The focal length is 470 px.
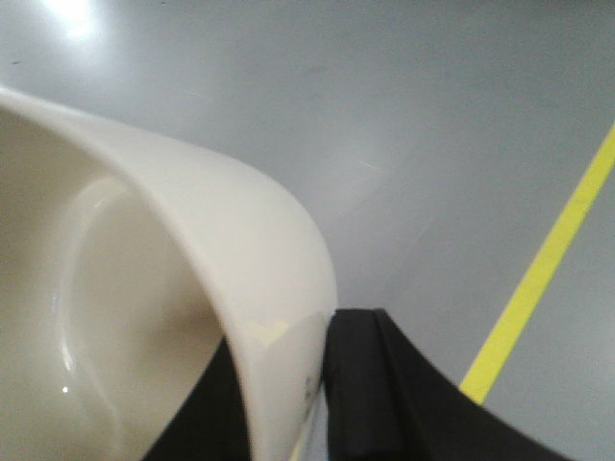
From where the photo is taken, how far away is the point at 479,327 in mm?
1118

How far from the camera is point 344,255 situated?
128.4 cm

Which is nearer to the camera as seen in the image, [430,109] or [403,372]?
[403,372]

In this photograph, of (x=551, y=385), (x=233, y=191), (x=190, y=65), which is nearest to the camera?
(x=233, y=191)

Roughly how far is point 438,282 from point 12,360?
1.129 metres

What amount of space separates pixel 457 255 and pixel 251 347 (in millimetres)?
1233

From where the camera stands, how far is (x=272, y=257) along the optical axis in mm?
107

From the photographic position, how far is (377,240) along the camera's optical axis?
4.271ft

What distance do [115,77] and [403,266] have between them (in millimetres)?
1443

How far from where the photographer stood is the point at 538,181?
1370mm

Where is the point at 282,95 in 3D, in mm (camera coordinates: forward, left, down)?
(1764, 89, -440)

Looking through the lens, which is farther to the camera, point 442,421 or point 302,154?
point 302,154

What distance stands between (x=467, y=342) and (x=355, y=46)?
128.0 cm

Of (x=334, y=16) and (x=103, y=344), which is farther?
(x=334, y=16)

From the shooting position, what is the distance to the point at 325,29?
2026mm

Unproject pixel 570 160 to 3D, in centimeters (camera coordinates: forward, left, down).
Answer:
(140.6, -78.0, -15.5)

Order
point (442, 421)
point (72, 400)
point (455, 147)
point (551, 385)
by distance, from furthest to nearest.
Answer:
point (455, 147) → point (551, 385) → point (72, 400) → point (442, 421)

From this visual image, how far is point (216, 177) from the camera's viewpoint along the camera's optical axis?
0.367 feet

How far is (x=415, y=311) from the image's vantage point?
1.162 meters

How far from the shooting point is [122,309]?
173 millimetres

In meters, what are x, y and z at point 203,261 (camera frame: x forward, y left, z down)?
(0.085, 0.018, 0.009)

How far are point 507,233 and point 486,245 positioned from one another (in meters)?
0.071
